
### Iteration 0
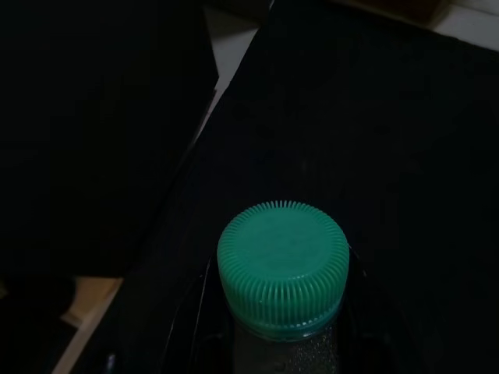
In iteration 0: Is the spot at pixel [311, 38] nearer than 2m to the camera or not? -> Yes
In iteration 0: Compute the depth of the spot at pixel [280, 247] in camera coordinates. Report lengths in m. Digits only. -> 0.072

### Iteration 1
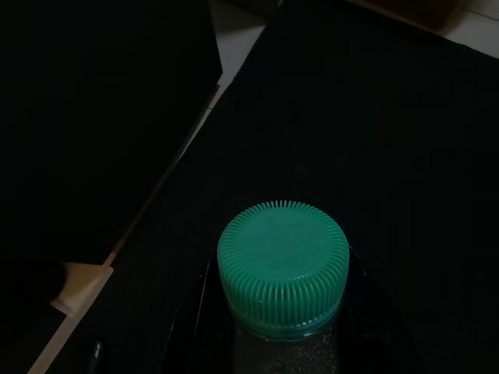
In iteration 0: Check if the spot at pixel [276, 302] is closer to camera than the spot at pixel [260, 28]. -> Yes
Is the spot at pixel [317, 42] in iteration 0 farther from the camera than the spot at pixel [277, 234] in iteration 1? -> Yes
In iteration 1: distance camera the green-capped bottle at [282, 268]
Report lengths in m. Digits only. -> 0.067
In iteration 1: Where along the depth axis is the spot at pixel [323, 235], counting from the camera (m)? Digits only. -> 0.075
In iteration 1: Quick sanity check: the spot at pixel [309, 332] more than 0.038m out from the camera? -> Yes
